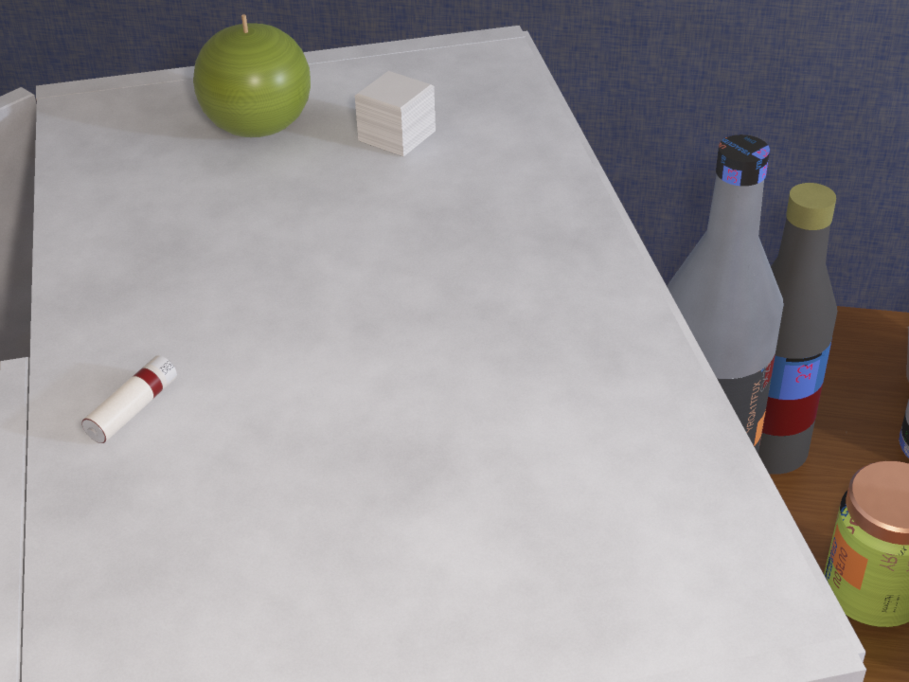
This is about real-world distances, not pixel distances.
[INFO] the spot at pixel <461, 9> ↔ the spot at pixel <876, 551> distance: 76.8 centimetres
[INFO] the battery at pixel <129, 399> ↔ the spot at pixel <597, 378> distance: 21.7 centimetres
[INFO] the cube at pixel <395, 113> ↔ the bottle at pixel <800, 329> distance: 33.5 centimetres
